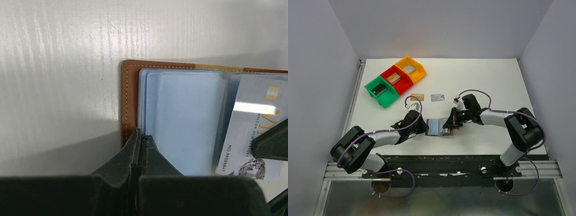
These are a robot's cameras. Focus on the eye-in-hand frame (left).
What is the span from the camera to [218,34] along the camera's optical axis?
7.44 inches

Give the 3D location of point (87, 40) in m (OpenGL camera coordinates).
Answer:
(-0.036, 0.042, -0.130)

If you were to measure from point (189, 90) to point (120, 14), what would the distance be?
72mm

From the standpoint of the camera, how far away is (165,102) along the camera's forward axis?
0.15 meters

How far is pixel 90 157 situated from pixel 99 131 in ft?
0.06

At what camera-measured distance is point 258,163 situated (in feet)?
0.54

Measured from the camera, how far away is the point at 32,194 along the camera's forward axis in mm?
33

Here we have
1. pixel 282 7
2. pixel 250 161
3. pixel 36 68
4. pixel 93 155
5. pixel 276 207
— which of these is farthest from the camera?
pixel 276 207

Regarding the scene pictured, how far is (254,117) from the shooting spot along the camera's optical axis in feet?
0.52

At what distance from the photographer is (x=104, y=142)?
0.476 ft

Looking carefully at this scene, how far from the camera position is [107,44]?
13.7 cm

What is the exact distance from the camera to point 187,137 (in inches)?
6.32

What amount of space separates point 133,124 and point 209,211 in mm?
121

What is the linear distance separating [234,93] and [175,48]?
61mm

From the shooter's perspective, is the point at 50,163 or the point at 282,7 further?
the point at 282,7

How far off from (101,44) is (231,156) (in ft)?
0.43

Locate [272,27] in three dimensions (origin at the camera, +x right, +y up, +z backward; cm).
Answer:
(15.2, 9.4, -23.4)

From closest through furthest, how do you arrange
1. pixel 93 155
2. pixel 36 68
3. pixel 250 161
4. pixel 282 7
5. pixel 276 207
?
pixel 36 68
pixel 93 155
pixel 250 161
pixel 282 7
pixel 276 207

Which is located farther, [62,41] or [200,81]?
[200,81]

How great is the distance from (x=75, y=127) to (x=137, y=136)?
4.1cm

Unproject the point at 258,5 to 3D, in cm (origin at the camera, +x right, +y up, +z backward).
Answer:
(12.2, 10.9, -21.4)

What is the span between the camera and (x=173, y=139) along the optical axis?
156 millimetres

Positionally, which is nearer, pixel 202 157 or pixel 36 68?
pixel 36 68
